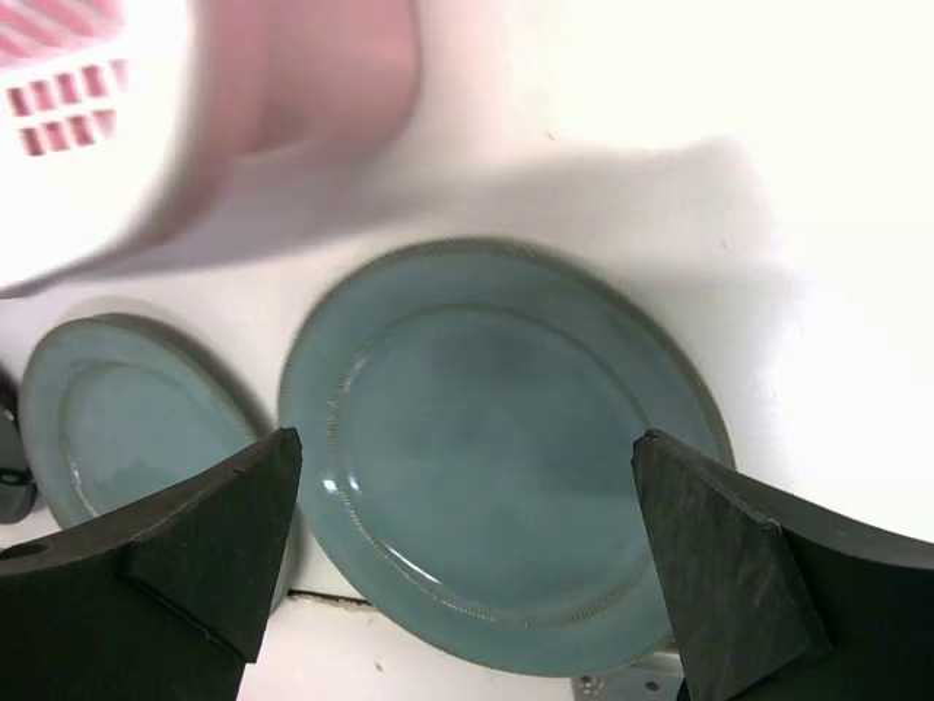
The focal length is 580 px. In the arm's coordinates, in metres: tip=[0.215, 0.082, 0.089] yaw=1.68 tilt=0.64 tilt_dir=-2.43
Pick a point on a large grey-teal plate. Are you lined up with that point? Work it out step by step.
Large grey-teal plate: pixel (472, 390)
Going straight down, the gripper lands at: (562, 337)
Offset right in the image ≈ -0.039 m
Offset up in the image ≈ -0.029 m
Image right, in the arm's axes = (cos(yaw), sin(yaw)) = (cos(1.68), sin(1.68)) = (-0.109, 0.994)
Image up, in the arm's axes = (-sin(yaw), cos(yaw)) = (-0.994, -0.109)
Move = offset right × image right + offset up × image up = -0.039 × (-0.109, 0.994) + (-0.029) × (-0.994, -0.109) = (0.033, -0.036) m
New position = tip + move = (0.215, 0.082) + (0.033, -0.036) = (0.248, 0.046) m
Length of the move = √(0.033² + (-0.036)²) = 0.049 m
Lined up (within 0.02 m)? 0.049 ≥ 0.02, so no
